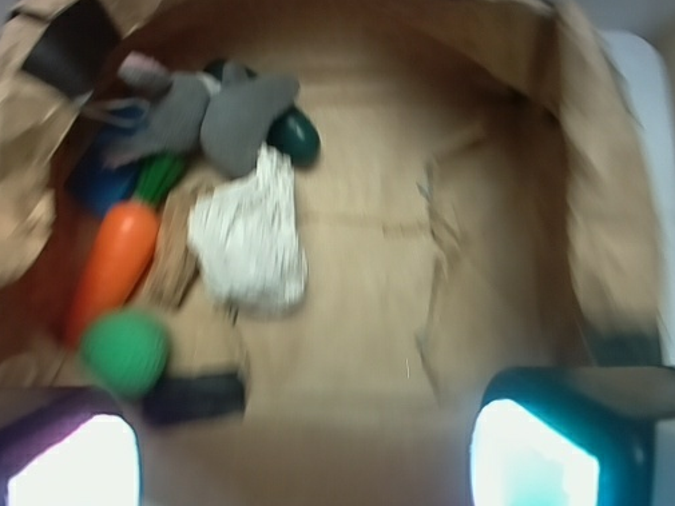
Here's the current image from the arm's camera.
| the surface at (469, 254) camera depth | 23.0 centimetres |
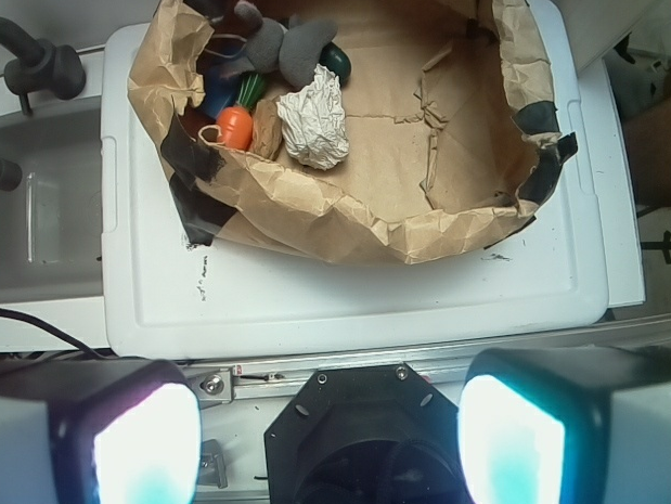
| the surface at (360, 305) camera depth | 28.0 centimetres |
